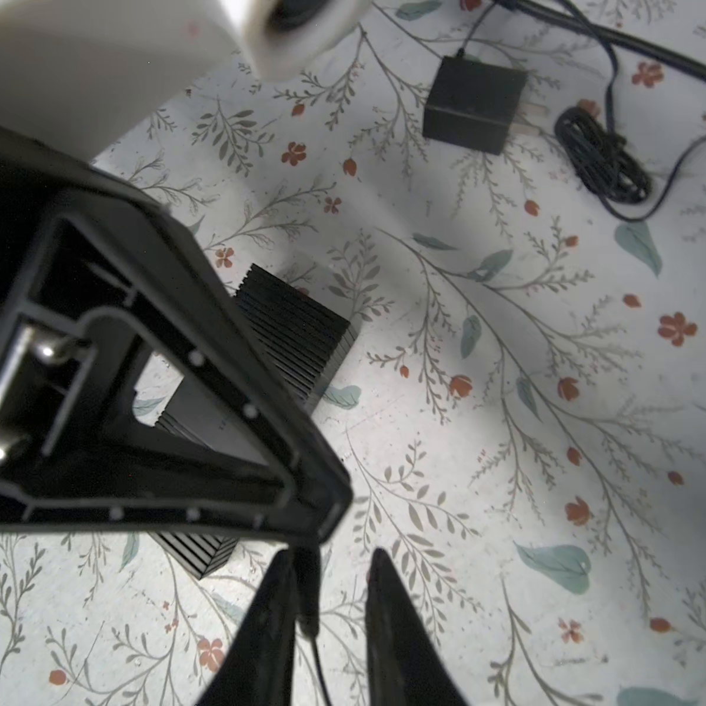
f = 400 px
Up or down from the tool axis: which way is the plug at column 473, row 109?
Up
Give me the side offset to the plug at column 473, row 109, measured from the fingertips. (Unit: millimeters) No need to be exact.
Right: 80 mm
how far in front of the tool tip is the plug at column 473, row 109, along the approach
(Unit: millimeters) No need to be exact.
Around 185 mm
